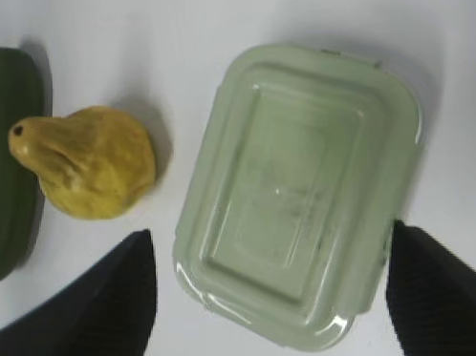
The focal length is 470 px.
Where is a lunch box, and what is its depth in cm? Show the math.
Pixel: (294, 190)
Edges: (251, 330), (341, 54)
Apparent size = sqrt((341 - 251)^2 + (330 - 54)^2) = 290 px
Actual size ≈ 13.7 cm
Distance = focal length * actual size / apparent size = 470 * 13.7 / 290 = 22.2 cm
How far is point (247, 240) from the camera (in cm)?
22.5
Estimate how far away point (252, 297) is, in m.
0.223
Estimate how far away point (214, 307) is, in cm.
23.4
